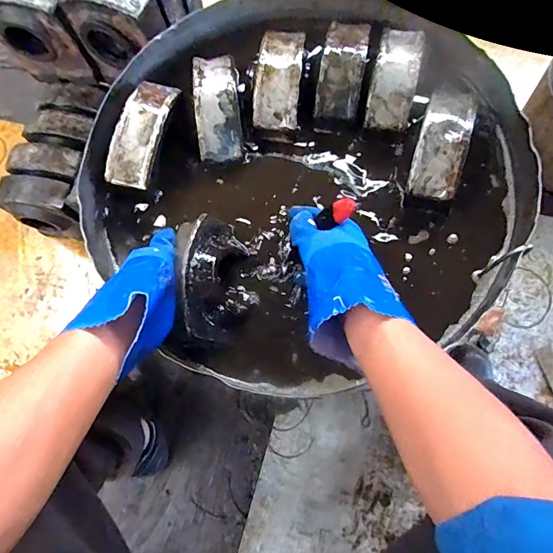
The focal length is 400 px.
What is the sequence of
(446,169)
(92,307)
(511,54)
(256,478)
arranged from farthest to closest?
1. (511,54)
2. (256,478)
3. (446,169)
4. (92,307)

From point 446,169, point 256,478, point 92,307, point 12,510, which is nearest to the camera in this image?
point 12,510

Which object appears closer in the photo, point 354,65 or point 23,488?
point 23,488

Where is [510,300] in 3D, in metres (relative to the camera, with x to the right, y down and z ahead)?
(0.471, 0.049, 0.813)

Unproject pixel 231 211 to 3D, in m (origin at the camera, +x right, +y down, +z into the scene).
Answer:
(-0.063, -0.091, 0.561)

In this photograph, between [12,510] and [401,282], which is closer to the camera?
[12,510]

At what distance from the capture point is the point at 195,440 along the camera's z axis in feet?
2.631

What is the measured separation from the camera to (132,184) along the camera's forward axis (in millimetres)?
528

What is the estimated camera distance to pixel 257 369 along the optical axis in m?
0.508

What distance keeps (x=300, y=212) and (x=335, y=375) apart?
205 millimetres

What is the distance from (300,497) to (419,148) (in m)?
0.633

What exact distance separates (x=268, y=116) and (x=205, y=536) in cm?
74.0

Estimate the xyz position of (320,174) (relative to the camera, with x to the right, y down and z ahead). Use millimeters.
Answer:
(61, -142, 560)

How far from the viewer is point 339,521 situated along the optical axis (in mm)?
738

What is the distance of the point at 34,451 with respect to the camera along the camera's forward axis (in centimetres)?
29.8

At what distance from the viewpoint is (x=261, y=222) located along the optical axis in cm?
55.1

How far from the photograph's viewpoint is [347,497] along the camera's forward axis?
29.35 inches

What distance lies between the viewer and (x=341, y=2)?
24.01 inches

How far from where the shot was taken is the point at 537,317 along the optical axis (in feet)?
2.645

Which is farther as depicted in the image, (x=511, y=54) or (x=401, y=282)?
(x=511, y=54)

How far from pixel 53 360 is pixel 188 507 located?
56.5 cm

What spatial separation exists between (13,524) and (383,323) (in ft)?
1.026

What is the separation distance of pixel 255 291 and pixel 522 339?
0.596m
